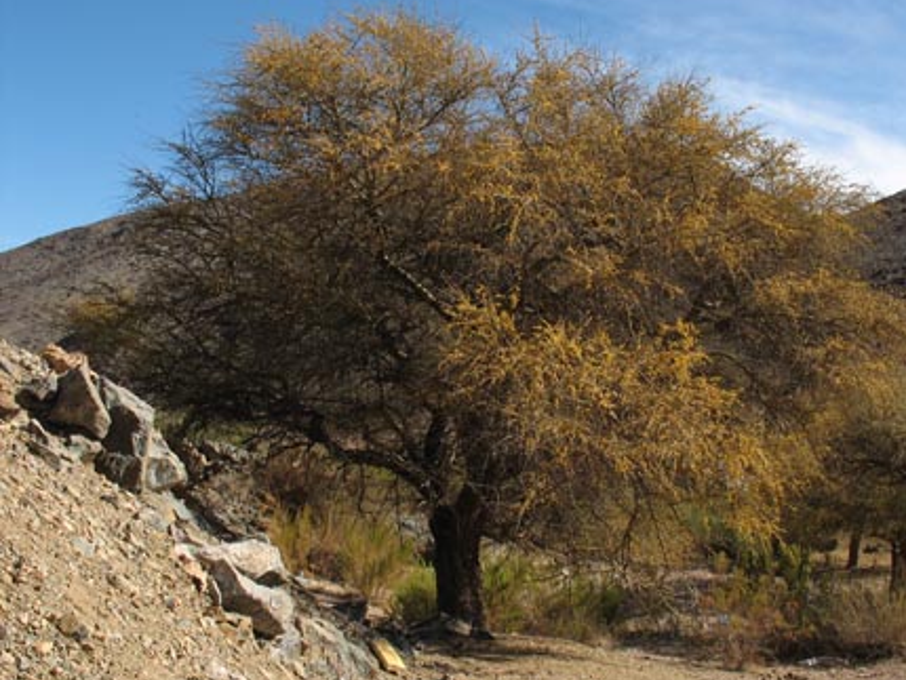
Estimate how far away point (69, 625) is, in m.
5.453
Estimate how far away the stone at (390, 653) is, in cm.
926.6
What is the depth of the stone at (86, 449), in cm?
754.9
